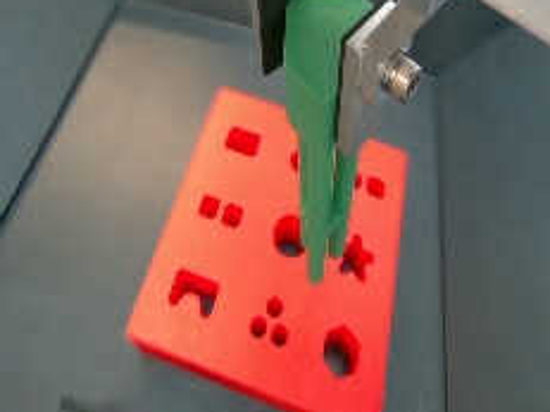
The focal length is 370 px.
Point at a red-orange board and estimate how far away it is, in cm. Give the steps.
Pixel: (227, 296)
Edge pixels: (170, 217), (391, 300)
Size in pixels = sqrt((391 - 170)^2 + (300 - 217)^2) = 236 px
True size: about 22.6 cm
Distance from the camera = focal length * true size / size in pixels = 370 * 22.6 / 236 = 35.4 cm
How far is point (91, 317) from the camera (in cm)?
37.3
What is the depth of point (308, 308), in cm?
34.8
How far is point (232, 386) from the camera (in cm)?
34.4
